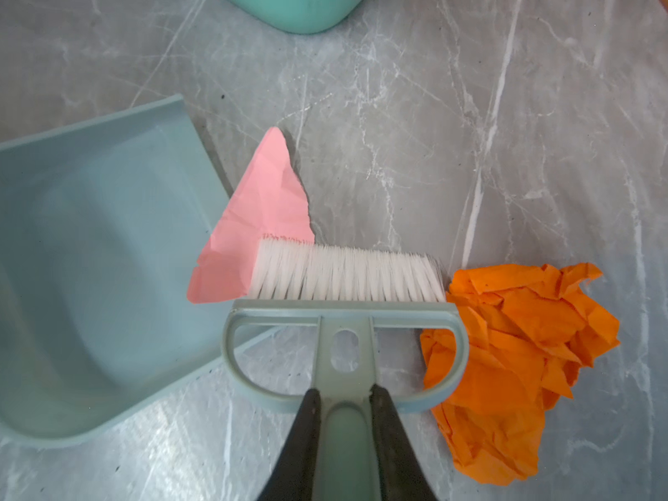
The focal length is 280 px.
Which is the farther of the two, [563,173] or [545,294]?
[563,173]

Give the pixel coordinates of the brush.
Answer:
(345, 320)

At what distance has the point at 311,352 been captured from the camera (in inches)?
6.22

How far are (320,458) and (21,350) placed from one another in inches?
6.40

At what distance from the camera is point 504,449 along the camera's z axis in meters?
0.15

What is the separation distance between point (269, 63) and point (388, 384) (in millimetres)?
198

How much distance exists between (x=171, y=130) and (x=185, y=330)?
108mm

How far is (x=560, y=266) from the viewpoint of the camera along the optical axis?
0.18 m

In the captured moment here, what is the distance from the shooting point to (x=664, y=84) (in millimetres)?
206

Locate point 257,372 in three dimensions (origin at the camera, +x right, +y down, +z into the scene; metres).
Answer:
(-0.040, 0.061, 0.154)

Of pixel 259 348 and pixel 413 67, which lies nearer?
pixel 259 348

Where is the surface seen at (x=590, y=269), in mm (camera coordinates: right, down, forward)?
(144, 10, 152)

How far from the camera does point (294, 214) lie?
0.17 meters

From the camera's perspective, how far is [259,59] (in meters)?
0.18

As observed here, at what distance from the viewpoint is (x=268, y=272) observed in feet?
0.44

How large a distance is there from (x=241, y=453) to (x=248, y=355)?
1.75 inches

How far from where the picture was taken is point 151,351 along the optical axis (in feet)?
0.50
